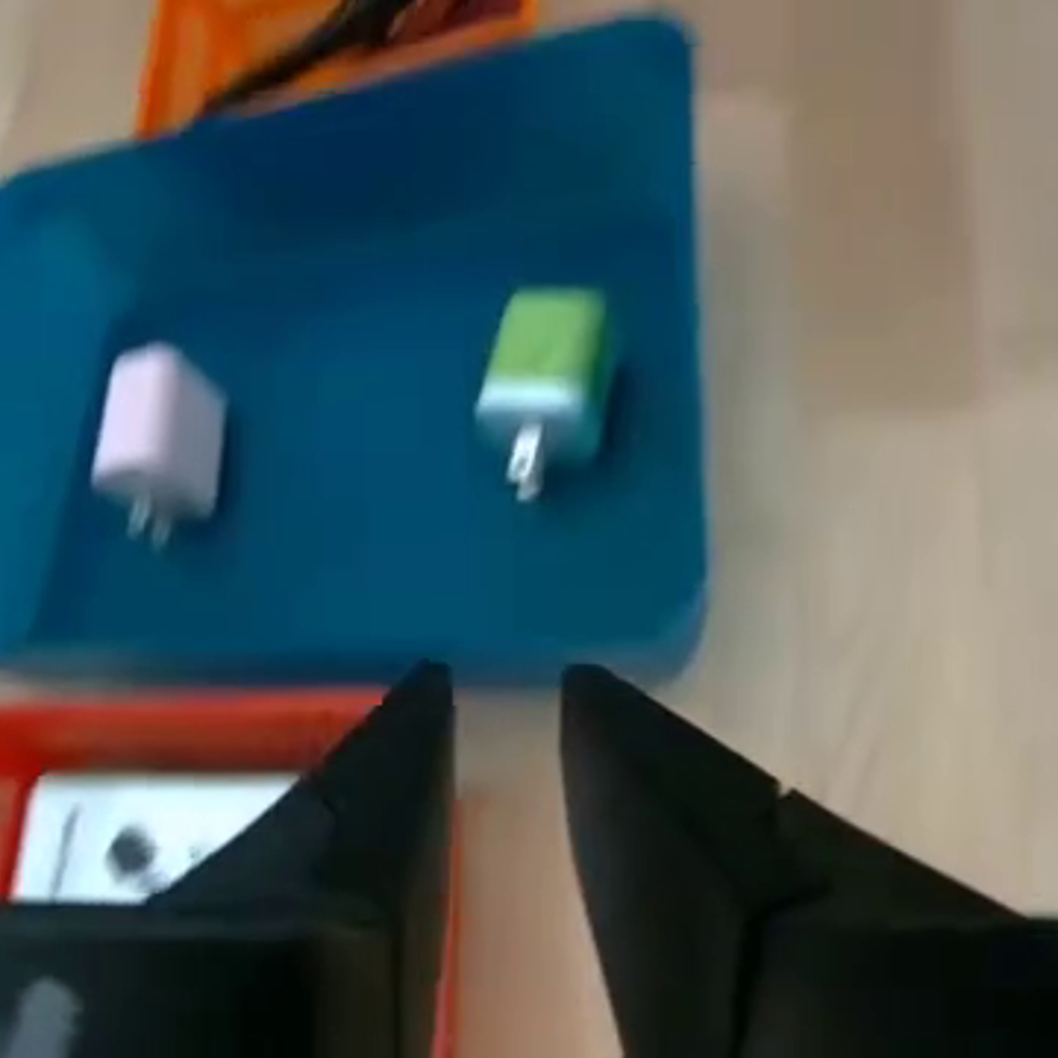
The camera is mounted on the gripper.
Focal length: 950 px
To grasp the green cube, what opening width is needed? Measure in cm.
3.4 centimeters

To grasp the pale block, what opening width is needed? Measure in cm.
4.3 centimeters

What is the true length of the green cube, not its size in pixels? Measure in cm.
5.9 centimeters

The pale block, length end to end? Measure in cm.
6.2 centimeters

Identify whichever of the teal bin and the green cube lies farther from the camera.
The teal bin

